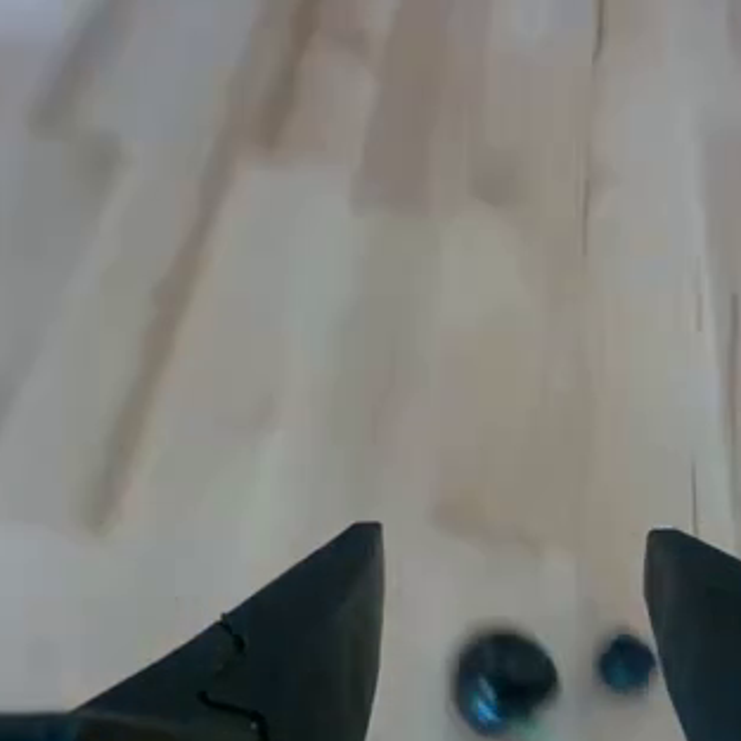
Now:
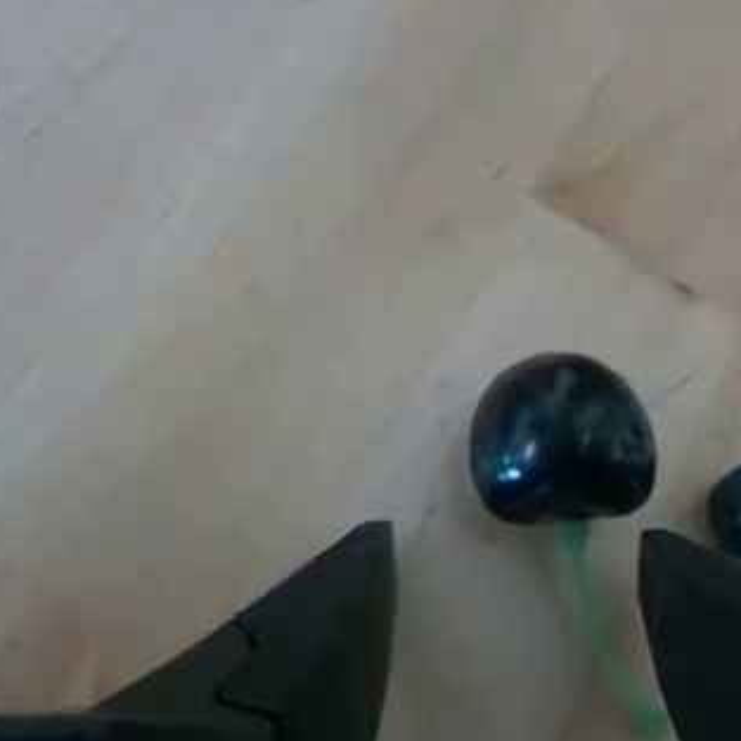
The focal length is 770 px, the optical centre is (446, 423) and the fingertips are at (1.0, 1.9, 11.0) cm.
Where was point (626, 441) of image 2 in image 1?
[535, 667]
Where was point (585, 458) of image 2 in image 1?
[518, 684]
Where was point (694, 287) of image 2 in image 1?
[537, 541]
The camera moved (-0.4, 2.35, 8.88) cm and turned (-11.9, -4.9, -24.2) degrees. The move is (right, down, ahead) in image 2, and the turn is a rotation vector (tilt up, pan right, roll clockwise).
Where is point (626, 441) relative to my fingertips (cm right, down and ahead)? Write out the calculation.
Match in image 1: (535, 667)
Lens distortion: small
Corrected for the turn = (535, 667) rotated by (11.9, 4.9, 24.2) degrees = (523, 533)
Parallax in x = 523 - 626 = -103 px
Pixels from centre = 523 - 446 = 77 px
Depth = (focal length * move right - pixels from centre * move ahead) / parallax = (770 * (-0.4) - 77 * 8.88) / (-103) = (-308 - 683.76) / (-103) = -991.76 / (-103) = 9.6 cm
Right of the camera = (x - centre x) * depth / focal length = (626 - 446) * 9.6 / 770 = 2.2 cm
Down from the camera = (y - centre y) * depth / focal length = (441 - 423) * 9.6 / 770 = 0.2 cm
Offset = (right, down, depth) - fingertips = (2.2, 0.2, 9.6) - (1.0, 1.9, 11.0) = (1.2, -1.7, -1.4) cm
Between the fingers? no
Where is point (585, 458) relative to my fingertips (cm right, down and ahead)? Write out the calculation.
Match in image 1: (518, 684)
Lens distortion: small
Corrected for the turn = (518, 684) rotated by (11.9, 4.9, 24.2) degrees = (502, 540)
Parallax in x = 502 - 585 = -83 px
Pixels from centre = 502 - 446 = 56 px
Depth = (focal length * move right - pixels from centre * move ahead) / parallax = (770 * (-0.4) - 56 * 8.88) / (-83) = (-308 - 497.28) / (-83) = -805.28 / (-83) = 9.7 cm
Right of the camera = (x - centre x) * depth / focal length = (585 - 446) * 9.7 / 770 = 1.8 cm
Down from the camera = (y - centre y) * depth / focal length = (458 - 423) * 9.7 / 770 = 0.4 cm
Offset = (right, down, depth) - fingertips = (1.8, 0.4, 9.7) - (1.0, 1.9, 11.0) = (0.8, -1.5, -1.3) cm
Between the fingers? no
